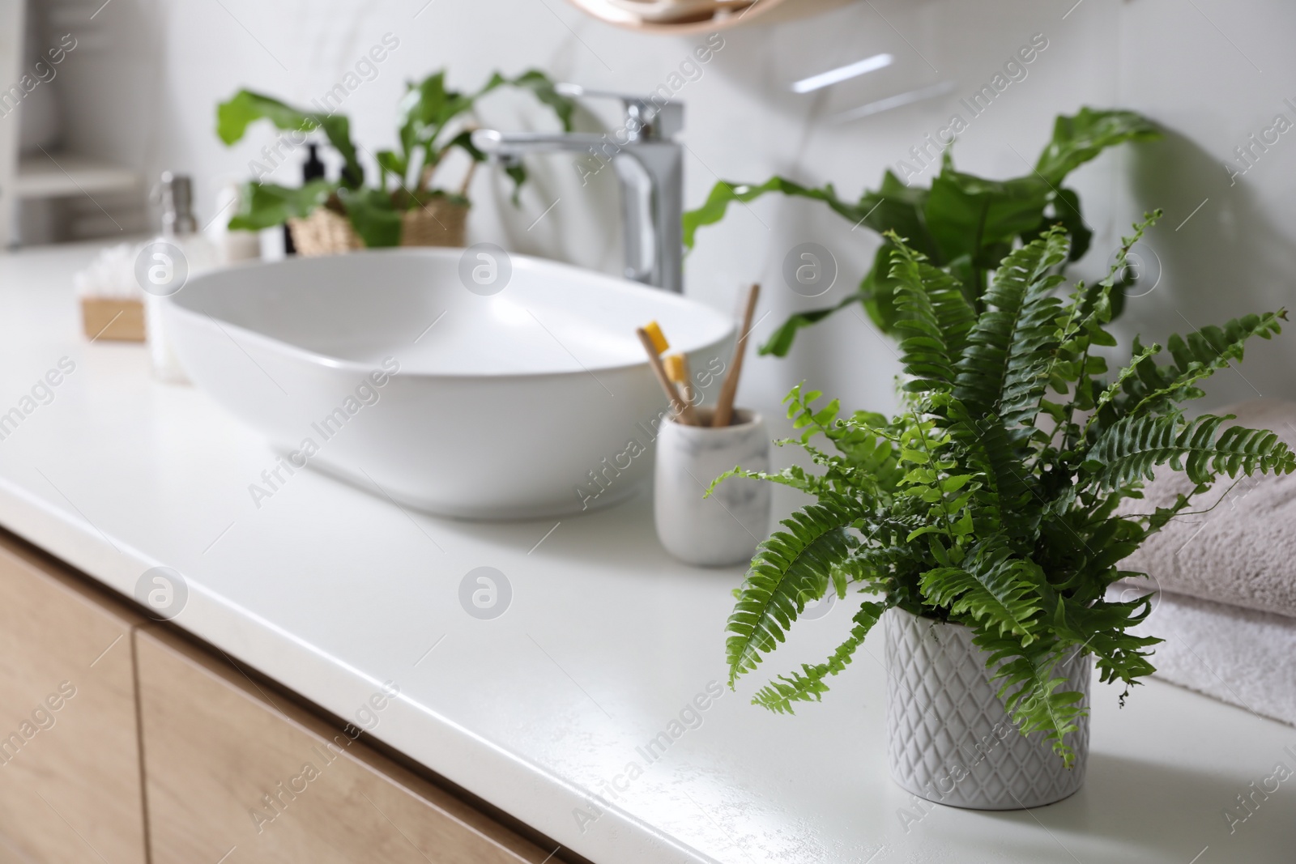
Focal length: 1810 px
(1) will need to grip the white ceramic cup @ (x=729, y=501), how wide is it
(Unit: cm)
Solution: Just about 7.7 centimeters.
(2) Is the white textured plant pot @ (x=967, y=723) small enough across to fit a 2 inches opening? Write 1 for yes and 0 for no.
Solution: 0
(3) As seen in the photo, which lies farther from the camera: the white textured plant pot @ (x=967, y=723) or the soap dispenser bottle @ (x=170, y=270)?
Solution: the soap dispenser bottle
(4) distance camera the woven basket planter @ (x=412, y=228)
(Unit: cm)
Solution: It's 172.0 centimeters away.
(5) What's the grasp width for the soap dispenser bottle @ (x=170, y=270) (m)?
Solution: Maybe 0.069 meters.
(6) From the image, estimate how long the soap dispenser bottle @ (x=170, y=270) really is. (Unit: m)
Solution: Estimated 0.187 meters.
